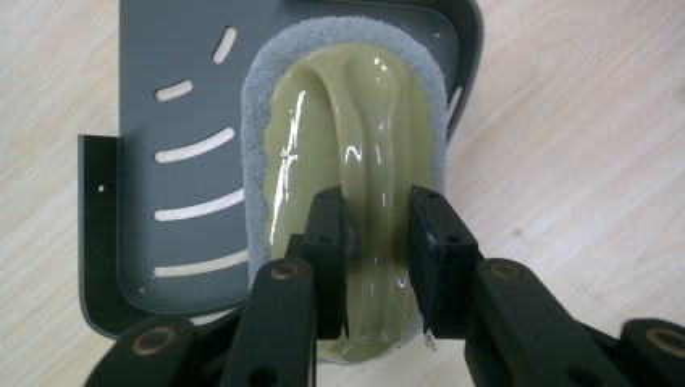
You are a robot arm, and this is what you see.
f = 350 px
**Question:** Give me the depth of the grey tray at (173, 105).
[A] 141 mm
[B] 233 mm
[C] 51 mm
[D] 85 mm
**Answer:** [B]

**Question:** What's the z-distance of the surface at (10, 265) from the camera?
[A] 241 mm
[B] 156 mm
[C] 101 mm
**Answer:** [A]

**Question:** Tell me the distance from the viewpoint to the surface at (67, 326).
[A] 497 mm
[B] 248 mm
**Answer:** [B]

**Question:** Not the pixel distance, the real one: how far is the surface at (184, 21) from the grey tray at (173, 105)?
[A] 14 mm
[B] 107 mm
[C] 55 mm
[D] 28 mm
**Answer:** [C]

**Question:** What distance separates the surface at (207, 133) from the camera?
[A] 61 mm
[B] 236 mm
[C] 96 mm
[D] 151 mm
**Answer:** [B]

